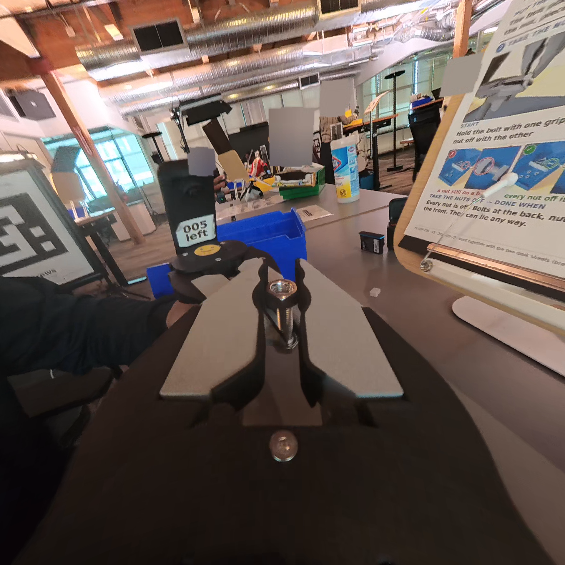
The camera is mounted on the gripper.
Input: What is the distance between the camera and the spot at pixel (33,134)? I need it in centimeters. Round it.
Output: 463 cm
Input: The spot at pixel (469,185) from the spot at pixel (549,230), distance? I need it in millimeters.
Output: 78 mm
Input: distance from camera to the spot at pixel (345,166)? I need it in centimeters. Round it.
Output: 83 cm
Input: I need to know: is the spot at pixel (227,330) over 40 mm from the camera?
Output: Yes
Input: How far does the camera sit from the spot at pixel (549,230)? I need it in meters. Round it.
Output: 0.17 m
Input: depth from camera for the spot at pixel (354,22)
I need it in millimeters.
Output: 3905 mm
